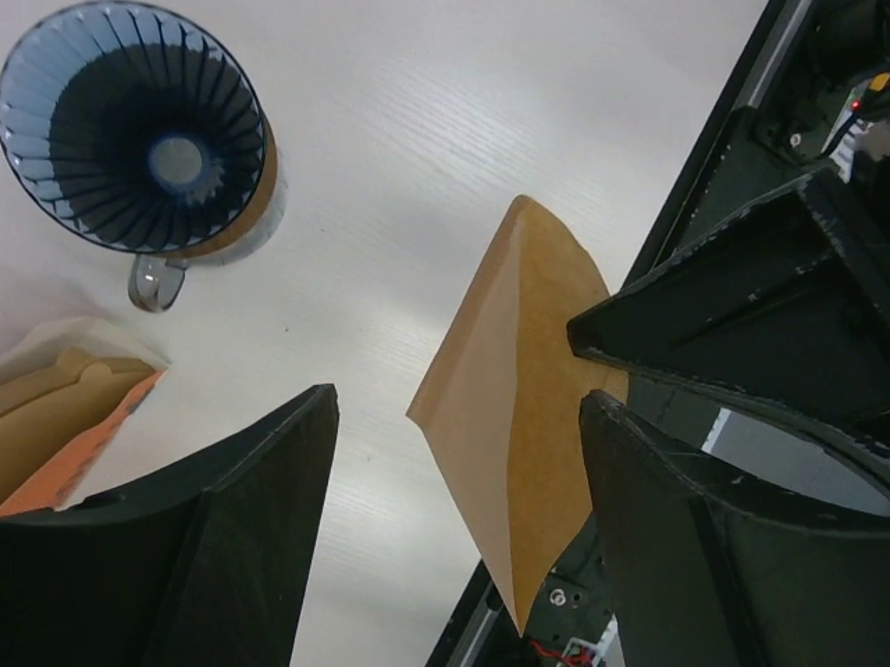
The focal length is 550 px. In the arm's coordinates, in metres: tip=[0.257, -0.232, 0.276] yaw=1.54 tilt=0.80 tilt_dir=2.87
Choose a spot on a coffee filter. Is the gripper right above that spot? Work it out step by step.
Coffee filter: pixel (522, 417)
Spot straight below the gripper: (374, 326)
Offset right in the picture ≈ 0.026 m
Offset up in the picture ≈ -0.010 m
Picture right, in the arm's axes = (cos(yaw), sin(yaw)) = (cos(1.54), sin(1.54)) = (0.031, 1.000)
Picture up, in the arm's axes = (-sin(yaw), cos(yaw)) = (-1.000, 0.031)
Move = offset right × picture right + offset up × picture up = 0.026 × (0.031, 1.000) + (-0.010) × (-1.000, 0.031) = (0.011, 0.026) m
New position = tip + move = (0.257, -0.232) + (0.011, 0.026) = (0.268, -0.206) m
Distance to move = √(0.011² + 0.026²) = 0.028 m
Lined up (within 0.02 m)? 0.028 ≥ 0.02, so no
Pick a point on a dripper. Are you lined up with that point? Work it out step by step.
Dripper: pixel (134, 131)
Spot straight below the gripper: (374, 326)
Offset right in the picture ≈ -0.125 m
Offset up in the picture ≈ 0.107 m
Picture right, in the arm's axes = (cos(yaw), sin(yaw)) = (cos(1.54), sin(1.54)) = (0.031, 1.000)
Picture up, in the arm's axes = (-sin(yaw), cos(yaw)) = (-1.000, 0.031)
Move = offset right × picture right + offset up × picture up = -0.125 × (0.031, 1.000) + 0.107 × (-1.000, 0.031) = (-0.111, -0.122) m
New position = tip + move = (0.257, -0.232) + (-0.111, -0.122) = (0.146, -0.354) m
Distance to move = √((-0.111)² + (-0.122)²) = 0.165 m
Lined up (within 0.02 m)? 0.165 ≥ 0.02, so no
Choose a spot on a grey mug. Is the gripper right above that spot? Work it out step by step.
Grey mug: pixel (249, 216)
Spot straight below the gripper: (374, 326)
Offset right in the picture ≈ -0.070 m
Offset up in the picture ≈ 0.066 m
Picture right, in the arm's axes = (cos(yaw), sin(yaw)) = (cos(1.54), sin(1.54)) = (0.031, 1.000)
Picture up, in the arm's axes = (-sin(yaw), cos(yaw)) = (-1.000, 0.031)
Move = offset right × picture right + offset up × picture up = -0.070 × (0.031, 1.000) + 0.066 × (-1.000, 0.031) = (-0.068, -0.068) m
New position = tip + move = (0.257, -0.232) + (-0.068, -0.068) = (0.189, -0.300) m
Distance to move = √((-0.068)² + (-0.068)²) = 0.096 m
Lined up (within 0.02 m)? 0.096 ≥ 0.02, so no
